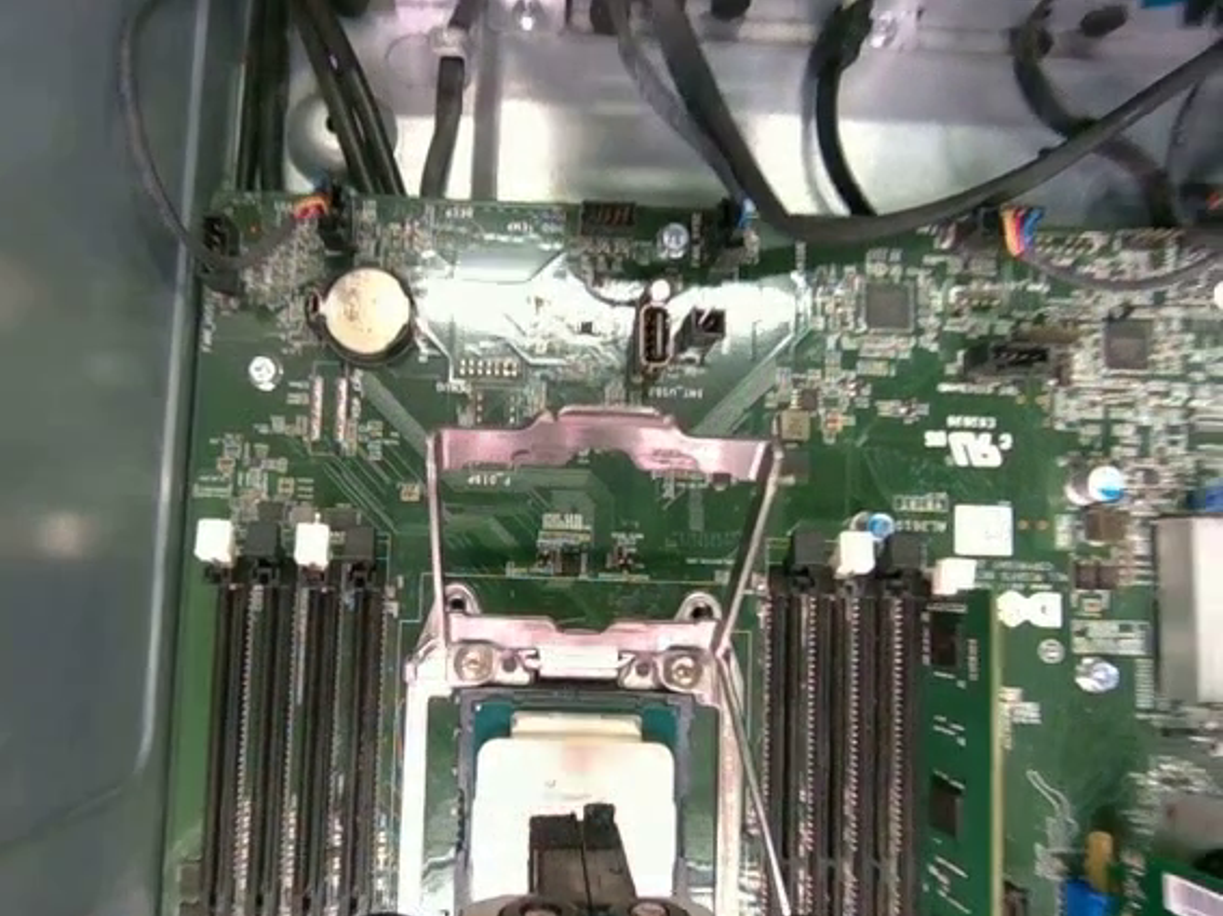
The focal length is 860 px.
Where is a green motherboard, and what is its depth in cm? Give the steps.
Position in the image: (979, 430)
Edges: (183, 598), (1155, 605)
Size in pixels = sqrt((1155 - 183)^2 + (605 - 598)^2) = 972 px
Real size ≈ 22.5 cm
Depth = focal length * real size / size in pixels = 860 * 22.5 / 972 = 19.9 cm
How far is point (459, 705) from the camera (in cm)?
19.2
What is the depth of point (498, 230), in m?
0.20
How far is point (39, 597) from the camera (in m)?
0.14
